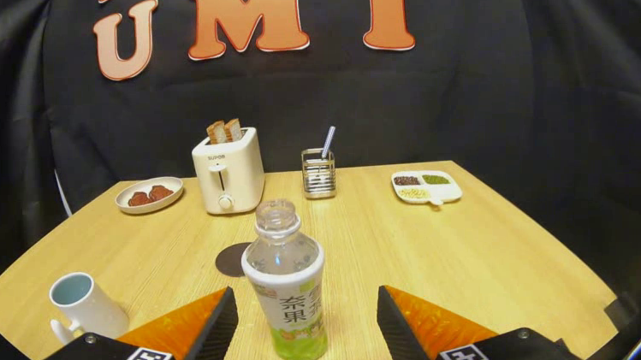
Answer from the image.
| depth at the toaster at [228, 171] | 0.50 m |
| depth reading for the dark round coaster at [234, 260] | 0.39 m |
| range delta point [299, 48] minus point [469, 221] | 0.21 m |
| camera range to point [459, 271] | 0.32 m |
